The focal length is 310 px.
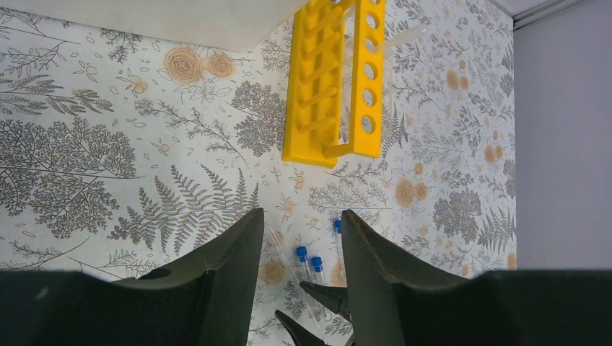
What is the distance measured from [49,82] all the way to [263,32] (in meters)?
0.201

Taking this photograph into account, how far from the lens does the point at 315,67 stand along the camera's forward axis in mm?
408

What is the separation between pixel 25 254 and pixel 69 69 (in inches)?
6.51

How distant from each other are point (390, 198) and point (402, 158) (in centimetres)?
7.2

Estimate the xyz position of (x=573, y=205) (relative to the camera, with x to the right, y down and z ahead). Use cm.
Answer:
(57.4, 6.2, 66.2)

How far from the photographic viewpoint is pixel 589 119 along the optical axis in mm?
656

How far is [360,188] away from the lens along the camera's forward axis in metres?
0.454

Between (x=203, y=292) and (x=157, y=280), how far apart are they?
13mm

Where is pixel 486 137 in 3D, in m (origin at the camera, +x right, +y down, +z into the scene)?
(0.380, -0.083, 0.652)

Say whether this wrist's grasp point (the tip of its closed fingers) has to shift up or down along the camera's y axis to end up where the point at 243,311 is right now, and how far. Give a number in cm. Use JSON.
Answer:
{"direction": "down", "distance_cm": 2.6}

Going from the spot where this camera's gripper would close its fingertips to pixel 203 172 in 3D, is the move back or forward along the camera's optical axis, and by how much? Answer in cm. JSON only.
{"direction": "forward", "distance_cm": 18.7}

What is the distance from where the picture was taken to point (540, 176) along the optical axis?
0.716 metres

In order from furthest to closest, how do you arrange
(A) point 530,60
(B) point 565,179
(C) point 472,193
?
1. (A) point 530,60
2. (B) point 565,179
3. (C) point 472,193

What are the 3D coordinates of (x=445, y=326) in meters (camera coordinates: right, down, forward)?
(0.021, 0.023, 0.047)

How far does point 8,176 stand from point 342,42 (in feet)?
1.190

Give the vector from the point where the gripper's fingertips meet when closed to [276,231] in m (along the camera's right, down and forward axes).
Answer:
(-0.036, 0.047, 0.228)

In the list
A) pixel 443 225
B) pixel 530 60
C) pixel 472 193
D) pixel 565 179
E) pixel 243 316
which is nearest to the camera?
pixel 243 316

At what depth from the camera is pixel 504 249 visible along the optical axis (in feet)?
2.152

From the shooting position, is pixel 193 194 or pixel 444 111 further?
pixel 444 111

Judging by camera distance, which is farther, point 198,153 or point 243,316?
point 198,153

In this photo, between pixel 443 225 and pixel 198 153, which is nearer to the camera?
pixel 198 153

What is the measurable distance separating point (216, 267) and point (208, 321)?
0.64 inches

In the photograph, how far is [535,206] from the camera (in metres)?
0.717

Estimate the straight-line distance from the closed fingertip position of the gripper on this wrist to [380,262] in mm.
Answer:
70

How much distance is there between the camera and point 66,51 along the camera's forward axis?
0.915 feet

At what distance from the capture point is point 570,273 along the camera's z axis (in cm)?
3.5

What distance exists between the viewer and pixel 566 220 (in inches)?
26.31
